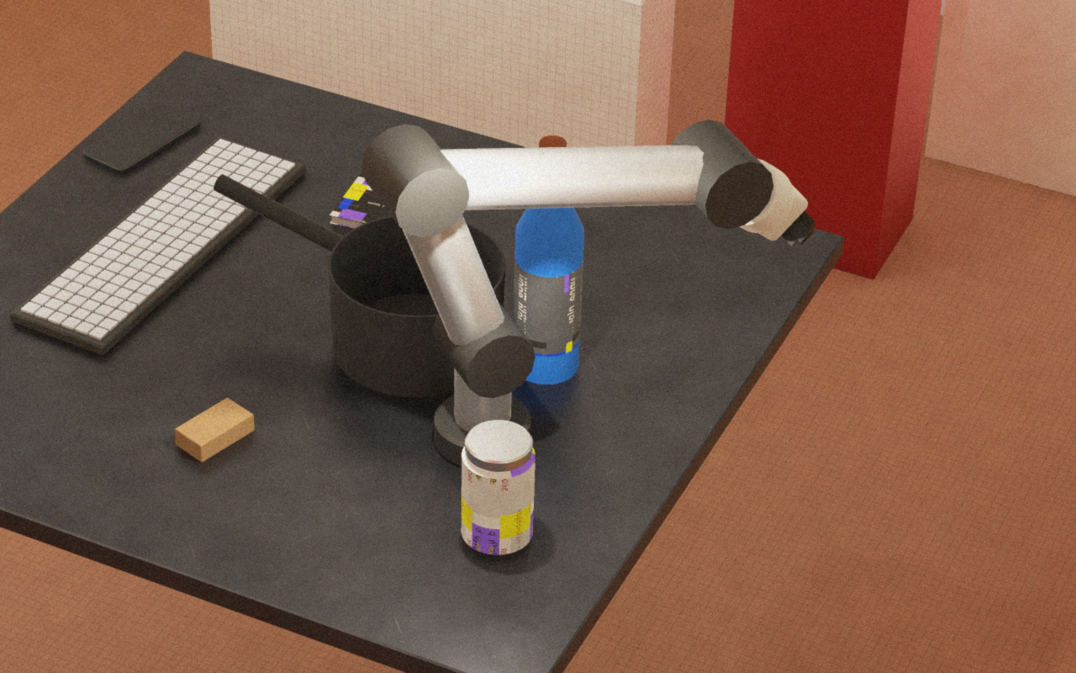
Input: How far is the bottle near (x=550, y=286) from me, looking through this camera, in cm? Round it.
Output: 294
Input: camera to the box near (x=214, y=429) distance pls
(in cm) Round it.
Output: 290
Input: Does the spot at (x=507, y=193) fall at a range of less than 160cm from the camera?
Output: no
Input: Checking: how far is the pot near (x=380, y=284) from my camera right now, in cm? Round it.
Output: 312
Input: what is distance of the keyboard near (x=154, y=248) to the camera
(in cm) Round it.
Output: 318
Input: Length of the straight line joining the pot near (x=380, y=284) and the box near (x=214, y=429), in cm? Round it.
Output: 32
Input: dist the bottle near (x=550, y=286) to the keyboard near (x=154, y=248), in cm? Round it.
Output: 53
